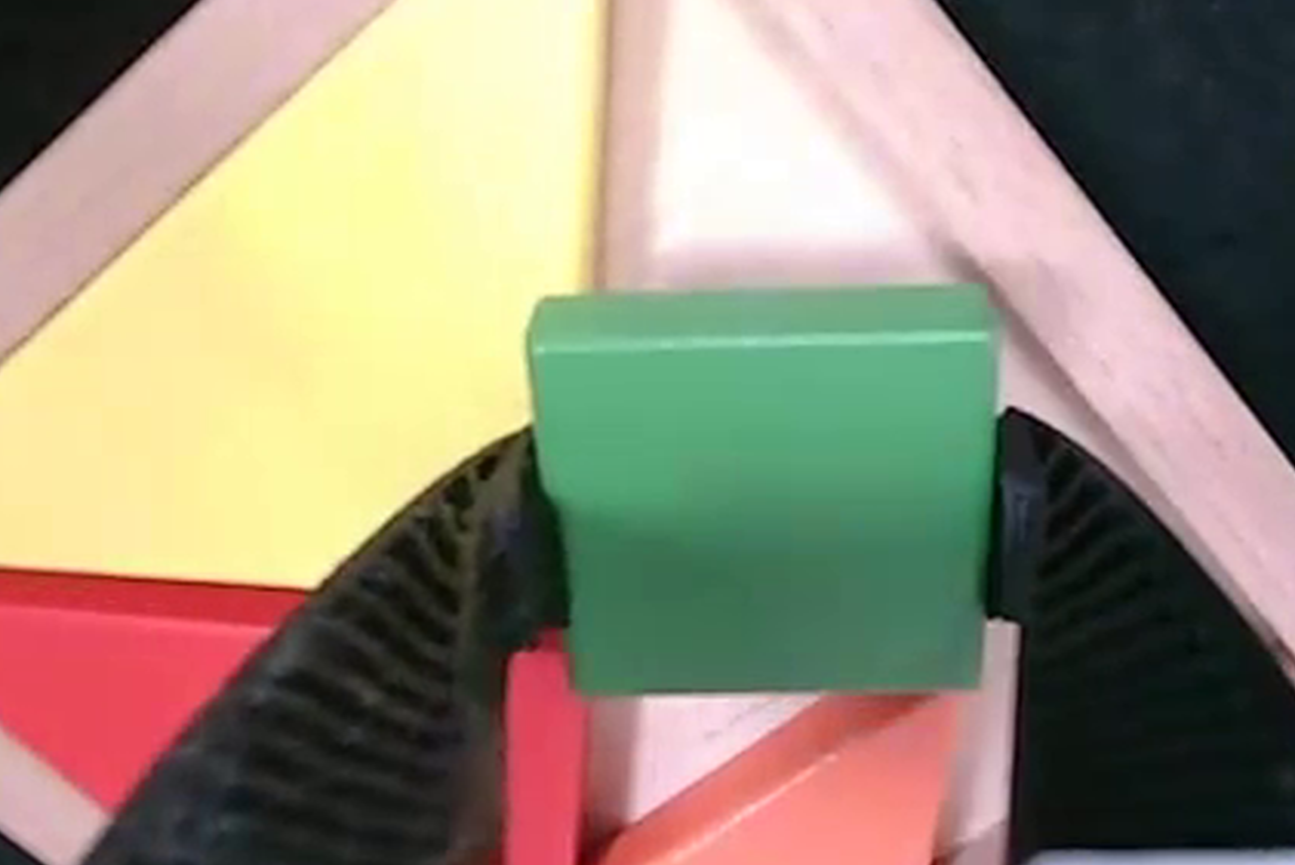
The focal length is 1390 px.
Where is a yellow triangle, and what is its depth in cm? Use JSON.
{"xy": [333, 312], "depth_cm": 12.3}
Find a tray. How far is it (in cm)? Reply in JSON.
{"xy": [1053, 293], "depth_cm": 12.4}
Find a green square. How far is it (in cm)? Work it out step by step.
Position in the image: (764, 383)
Edge pixels: (550, 500), (1042, 485)
Size in the image = √((1042 − 550)² + (500 − 485)²) = 492 px
True size ≈ 4.1 cm
Distance from the camera = focal length × true size / size in the image = 1390 × 4.1 / 492 = 11.6 cm
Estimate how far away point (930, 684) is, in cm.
12.3
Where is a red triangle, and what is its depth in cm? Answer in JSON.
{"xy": [23, 660], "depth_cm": 13.3}
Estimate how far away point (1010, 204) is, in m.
0.121
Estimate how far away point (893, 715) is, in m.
0.139
